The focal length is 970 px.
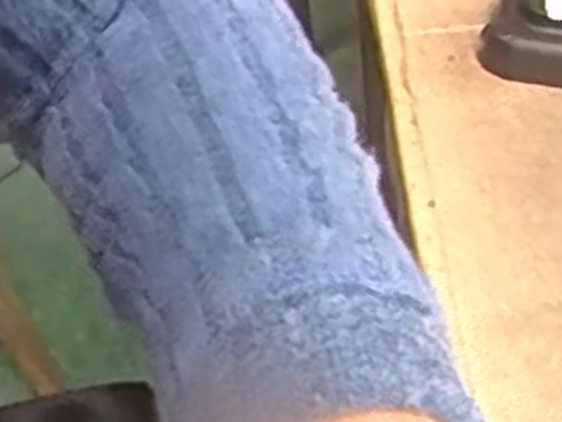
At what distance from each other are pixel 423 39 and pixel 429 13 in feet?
0.052

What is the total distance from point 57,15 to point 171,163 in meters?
0.051

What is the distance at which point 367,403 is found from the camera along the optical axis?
157 millimetres

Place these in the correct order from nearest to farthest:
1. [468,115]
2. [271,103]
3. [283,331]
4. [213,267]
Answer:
[283,331] → [213,267] → [271,103] → [468,115]

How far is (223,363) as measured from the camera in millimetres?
175

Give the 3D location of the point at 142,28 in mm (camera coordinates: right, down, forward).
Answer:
(-34, -45, 239)

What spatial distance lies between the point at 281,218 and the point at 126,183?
0.154 feet

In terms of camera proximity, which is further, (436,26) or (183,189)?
(436,26)

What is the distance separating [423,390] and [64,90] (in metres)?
0.133

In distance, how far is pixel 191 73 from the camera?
22.6 cm

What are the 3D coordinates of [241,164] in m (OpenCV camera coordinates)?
(-0.008, -0.010, 0.206)

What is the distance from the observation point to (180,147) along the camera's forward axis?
0.703 feet

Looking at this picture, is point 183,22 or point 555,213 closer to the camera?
point 183,22

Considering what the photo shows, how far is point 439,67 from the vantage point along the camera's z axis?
16.37 inches

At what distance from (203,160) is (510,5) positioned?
0.769ft

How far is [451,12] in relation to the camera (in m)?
0.432

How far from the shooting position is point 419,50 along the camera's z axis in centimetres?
42.4

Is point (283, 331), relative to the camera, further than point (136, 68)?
No

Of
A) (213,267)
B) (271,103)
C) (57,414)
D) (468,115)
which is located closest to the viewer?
(213,267)

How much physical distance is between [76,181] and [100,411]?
128 mm

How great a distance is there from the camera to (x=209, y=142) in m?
0.214

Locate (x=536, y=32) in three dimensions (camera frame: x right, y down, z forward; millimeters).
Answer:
(105, -73, 392)

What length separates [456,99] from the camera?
1.326 feet
